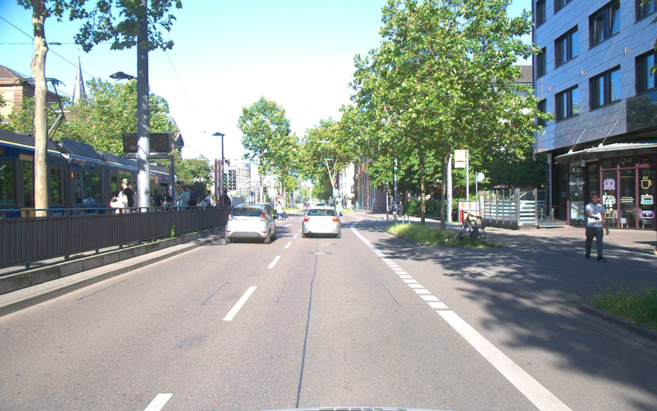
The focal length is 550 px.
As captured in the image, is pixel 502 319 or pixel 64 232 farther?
pixel 64 232

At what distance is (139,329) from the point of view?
268 inches

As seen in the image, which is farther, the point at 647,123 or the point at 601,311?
the point at 647,123

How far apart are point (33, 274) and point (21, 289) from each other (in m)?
0.47

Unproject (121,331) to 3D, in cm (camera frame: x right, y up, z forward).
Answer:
(-260, -150, 675)

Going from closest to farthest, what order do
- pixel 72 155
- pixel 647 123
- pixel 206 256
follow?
pixel 206 256 → pixel 72 155 → pixel 647 123

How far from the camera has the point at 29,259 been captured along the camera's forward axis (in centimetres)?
916

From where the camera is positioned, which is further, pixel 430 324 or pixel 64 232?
pixel 64 232

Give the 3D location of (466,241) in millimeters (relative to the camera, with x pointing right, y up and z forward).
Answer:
(4748, -1339, 19840)

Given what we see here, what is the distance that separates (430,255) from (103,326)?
39.7ft

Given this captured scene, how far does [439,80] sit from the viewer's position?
74.7 ft

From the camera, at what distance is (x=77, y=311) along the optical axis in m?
7.86

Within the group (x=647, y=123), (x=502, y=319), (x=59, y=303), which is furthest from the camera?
(x=647, y=123)

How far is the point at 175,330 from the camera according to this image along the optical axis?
6.83 metres

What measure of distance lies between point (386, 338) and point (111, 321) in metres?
3.64

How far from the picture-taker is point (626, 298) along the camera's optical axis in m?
7.38

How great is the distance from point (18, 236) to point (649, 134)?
25488 mm

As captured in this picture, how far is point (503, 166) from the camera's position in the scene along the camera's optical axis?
226 feet

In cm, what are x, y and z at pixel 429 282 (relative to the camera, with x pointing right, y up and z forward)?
(195, -156, 1120)

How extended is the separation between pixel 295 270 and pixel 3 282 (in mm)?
6371

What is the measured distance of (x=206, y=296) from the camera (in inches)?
371

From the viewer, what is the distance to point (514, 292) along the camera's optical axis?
33.1ft

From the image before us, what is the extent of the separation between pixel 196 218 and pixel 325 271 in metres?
9.70
